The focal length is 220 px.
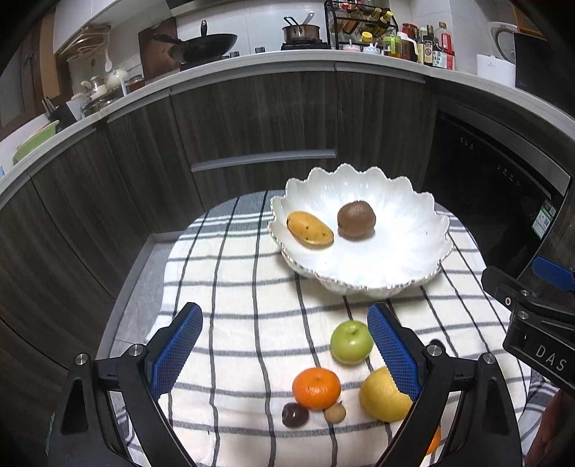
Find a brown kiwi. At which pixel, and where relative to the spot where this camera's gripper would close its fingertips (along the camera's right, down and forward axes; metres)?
(357, 219), offset (0.112, -0.073, 0.197)

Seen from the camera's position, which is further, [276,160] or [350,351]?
[276,160]

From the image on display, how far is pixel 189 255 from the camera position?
0.37 meters

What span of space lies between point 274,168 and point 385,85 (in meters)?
0.54

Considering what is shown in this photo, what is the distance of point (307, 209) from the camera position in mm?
392

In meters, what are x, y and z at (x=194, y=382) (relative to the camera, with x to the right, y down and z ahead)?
(-0.107, 0.165, 0.211)

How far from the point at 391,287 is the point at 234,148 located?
0.76 meters

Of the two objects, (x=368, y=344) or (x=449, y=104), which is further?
(x=449, y=104)

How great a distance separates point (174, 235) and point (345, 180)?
984mm

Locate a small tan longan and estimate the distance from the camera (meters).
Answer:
(335, 413), 0.165 meters

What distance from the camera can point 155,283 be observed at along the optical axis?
94.1 cm

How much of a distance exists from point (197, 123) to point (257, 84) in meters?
0.26

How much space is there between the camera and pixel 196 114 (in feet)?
2.17

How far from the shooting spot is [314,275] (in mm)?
249

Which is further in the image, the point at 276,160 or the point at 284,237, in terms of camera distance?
the point at 276,160

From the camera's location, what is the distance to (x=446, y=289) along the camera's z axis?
0.27 metres

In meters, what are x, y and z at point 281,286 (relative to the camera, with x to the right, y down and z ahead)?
(-0.005, 0.060, 0.309)

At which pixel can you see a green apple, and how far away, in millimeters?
[351,342], 202 millimeters

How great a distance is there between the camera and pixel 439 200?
70.8 cm

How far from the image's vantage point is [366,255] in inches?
12.87

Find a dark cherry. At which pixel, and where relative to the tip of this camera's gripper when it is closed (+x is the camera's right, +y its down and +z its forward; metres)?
(295, 415), offset (0.010, 0.130, 0.035)

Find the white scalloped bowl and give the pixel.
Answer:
(395,259)

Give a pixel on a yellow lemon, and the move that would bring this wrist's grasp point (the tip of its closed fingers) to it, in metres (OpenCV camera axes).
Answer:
(383, 399), offset (0.088, 0.103, 0.016)
